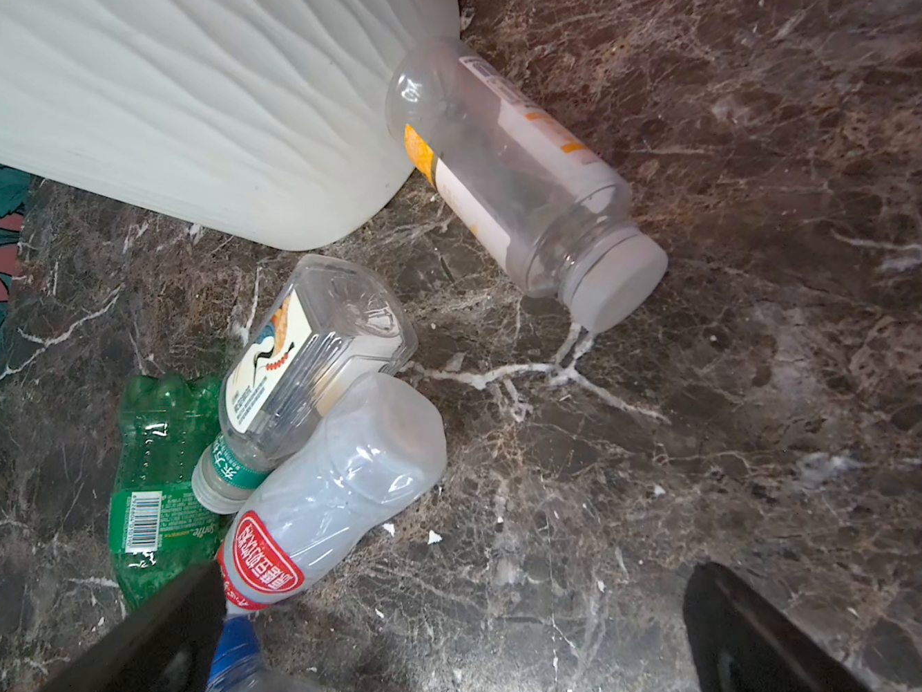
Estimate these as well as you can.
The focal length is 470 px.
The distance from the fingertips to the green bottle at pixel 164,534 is 0.25 m.
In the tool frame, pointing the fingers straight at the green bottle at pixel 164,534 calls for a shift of 0.17 m left and 0.14 m down.
